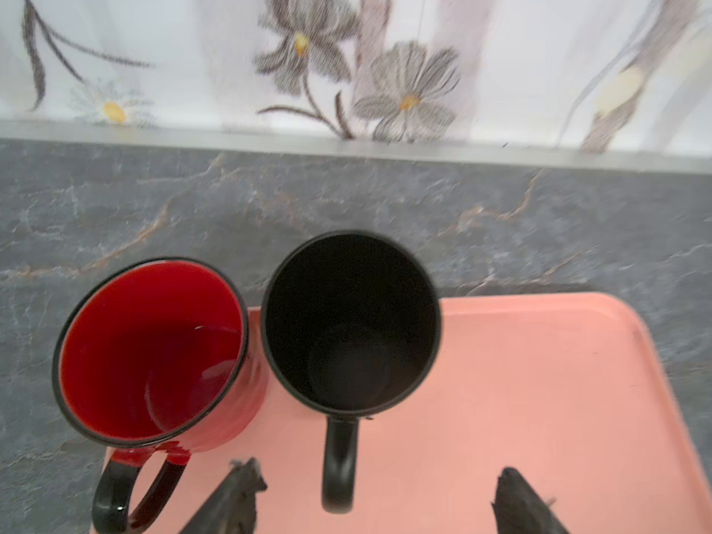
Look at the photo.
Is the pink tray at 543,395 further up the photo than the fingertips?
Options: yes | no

yes

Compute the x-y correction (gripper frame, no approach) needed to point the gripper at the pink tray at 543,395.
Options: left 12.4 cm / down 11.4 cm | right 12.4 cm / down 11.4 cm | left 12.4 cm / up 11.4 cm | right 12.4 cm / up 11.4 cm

right 12.4 cm / down 11.4 cm

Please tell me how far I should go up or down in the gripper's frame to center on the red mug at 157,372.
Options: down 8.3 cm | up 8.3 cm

down 8.3 cm

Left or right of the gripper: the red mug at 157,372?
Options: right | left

left

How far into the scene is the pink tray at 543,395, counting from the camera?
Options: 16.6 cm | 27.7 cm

27.7 cm

